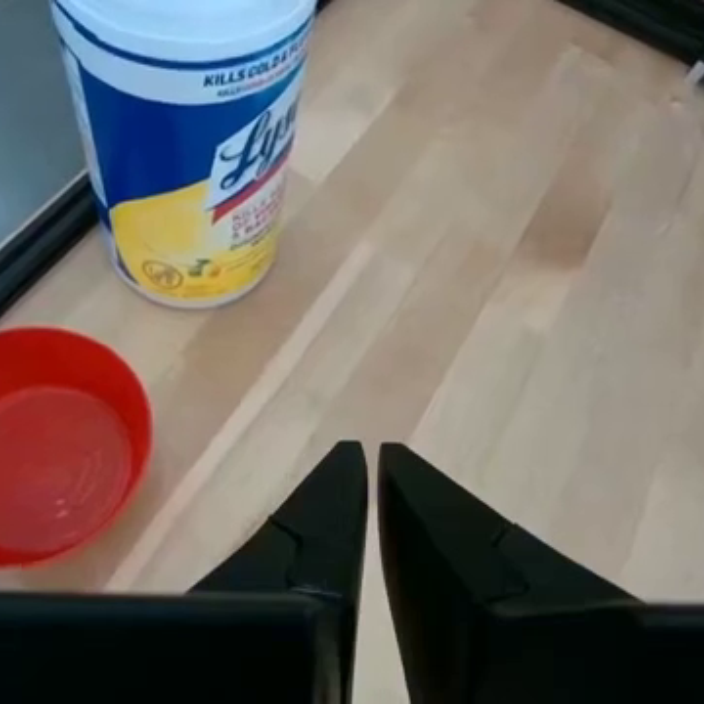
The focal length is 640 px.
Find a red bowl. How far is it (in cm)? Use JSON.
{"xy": [18, 437], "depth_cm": 33.9}
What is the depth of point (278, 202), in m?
0.346
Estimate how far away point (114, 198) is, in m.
0.315
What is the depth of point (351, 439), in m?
0.367
